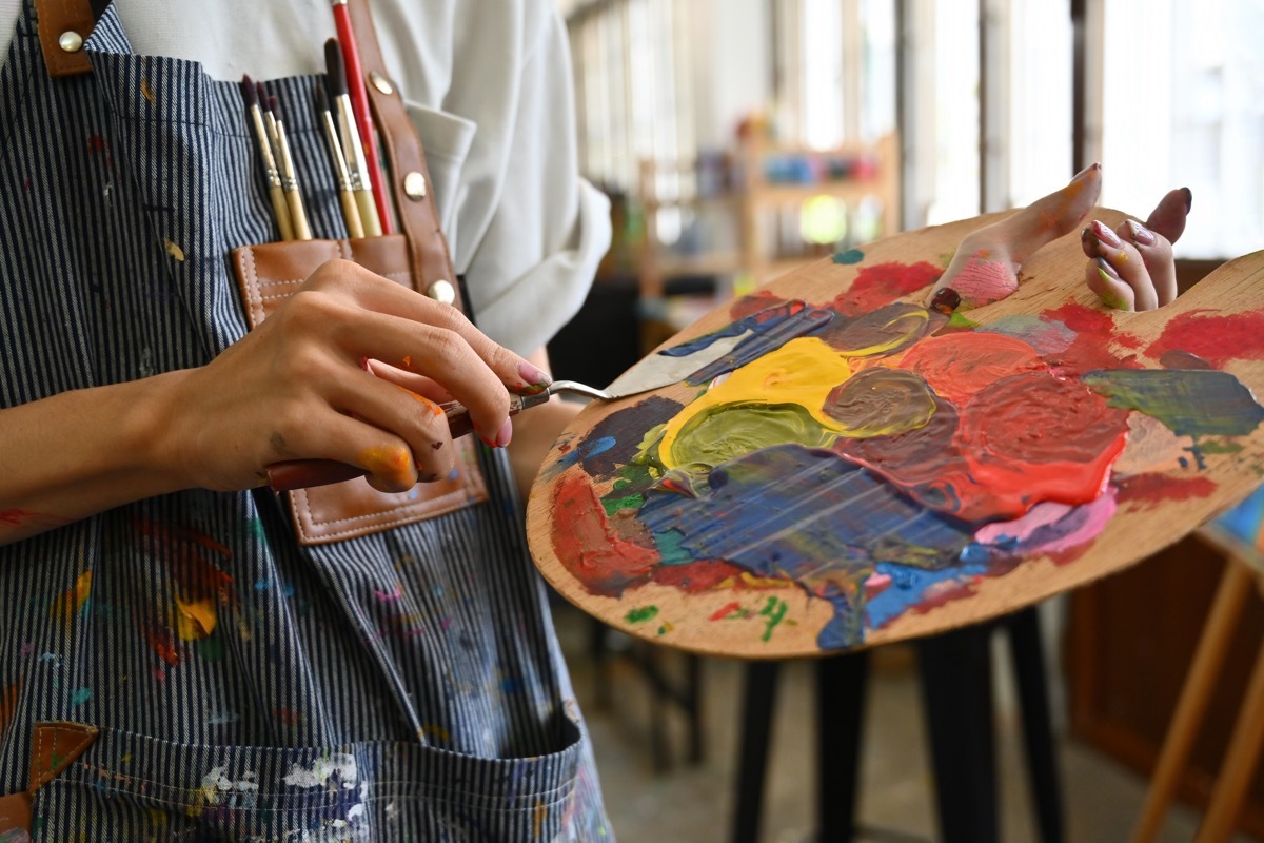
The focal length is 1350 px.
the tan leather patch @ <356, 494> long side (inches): 6
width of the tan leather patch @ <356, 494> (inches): 3
